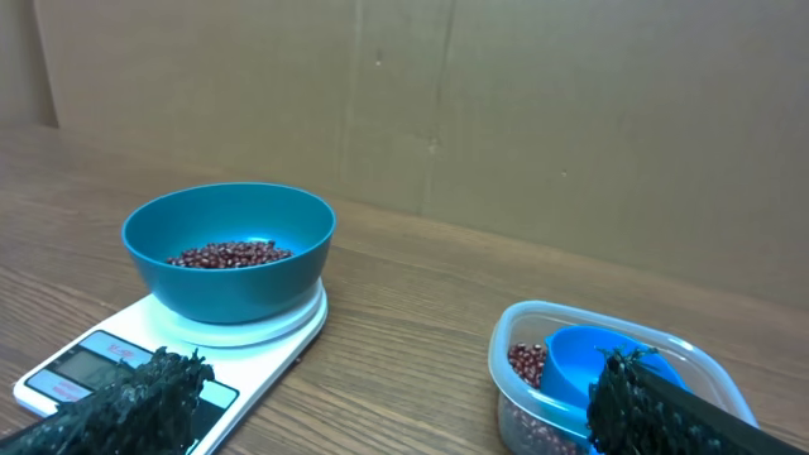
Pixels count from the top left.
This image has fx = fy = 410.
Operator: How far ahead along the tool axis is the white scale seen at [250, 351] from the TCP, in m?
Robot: 0.174 m
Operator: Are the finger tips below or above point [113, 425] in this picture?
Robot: above
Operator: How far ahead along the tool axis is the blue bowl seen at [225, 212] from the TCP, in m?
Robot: 0.308 m
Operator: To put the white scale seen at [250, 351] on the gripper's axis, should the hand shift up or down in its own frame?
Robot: down
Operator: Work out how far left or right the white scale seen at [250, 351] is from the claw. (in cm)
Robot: 11.7 cm to the left
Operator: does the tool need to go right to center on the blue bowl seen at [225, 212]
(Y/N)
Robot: N
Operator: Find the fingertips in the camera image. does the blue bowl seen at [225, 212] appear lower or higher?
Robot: higher
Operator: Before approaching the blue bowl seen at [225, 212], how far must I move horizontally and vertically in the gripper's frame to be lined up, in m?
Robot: 0.179 m to the left / 0.089 m down
